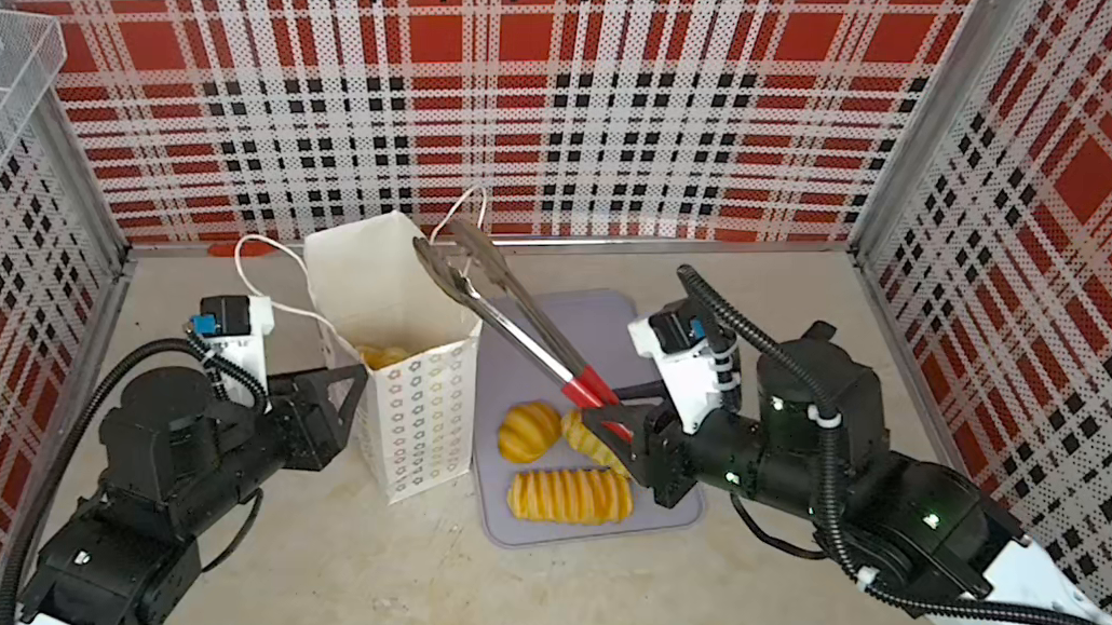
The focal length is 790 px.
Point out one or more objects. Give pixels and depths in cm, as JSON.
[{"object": "bottom ridged bread loaf", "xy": [542, 497], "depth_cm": 91.9}, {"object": "round striped bun", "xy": [528, 429], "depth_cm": 98.0}]
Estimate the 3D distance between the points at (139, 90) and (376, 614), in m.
0.741
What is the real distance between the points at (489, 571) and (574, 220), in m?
0.599
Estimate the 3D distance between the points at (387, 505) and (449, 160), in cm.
51.3
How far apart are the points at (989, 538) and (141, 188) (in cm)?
112.2
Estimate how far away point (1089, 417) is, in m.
0.834
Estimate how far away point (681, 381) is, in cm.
57.1
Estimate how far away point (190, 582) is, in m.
0.522
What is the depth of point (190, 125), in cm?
110.9
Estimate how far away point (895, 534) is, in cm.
46.2
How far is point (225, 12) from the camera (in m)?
0.971
